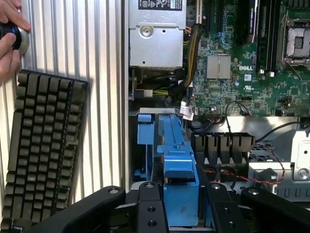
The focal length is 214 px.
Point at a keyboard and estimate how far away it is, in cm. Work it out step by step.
Location: (42, 151)
Edge pixels: (10, 151), (74, 159)
Size in pixels = √((74 − 10)² + (159 − 151)²) = 64 px
Real size ≈ 12.0 cm
Depth = focal length × real size ÷ size in pixels = 214 × 12.0 ÷ 64 = 40.1 cm
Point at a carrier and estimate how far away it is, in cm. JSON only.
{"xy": [180, 173], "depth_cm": 11.8}
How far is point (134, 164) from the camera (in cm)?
32.9
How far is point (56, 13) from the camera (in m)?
0.402
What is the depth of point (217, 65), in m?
0.395
